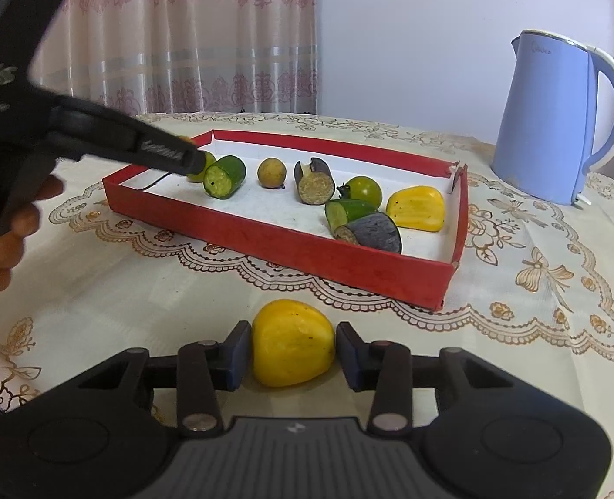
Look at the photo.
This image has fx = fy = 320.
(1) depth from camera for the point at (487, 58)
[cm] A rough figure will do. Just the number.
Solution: 80
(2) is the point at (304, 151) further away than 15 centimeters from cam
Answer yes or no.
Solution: yes
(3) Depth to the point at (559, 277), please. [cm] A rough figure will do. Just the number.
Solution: 21
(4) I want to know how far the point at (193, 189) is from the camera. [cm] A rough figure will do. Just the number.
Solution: 32
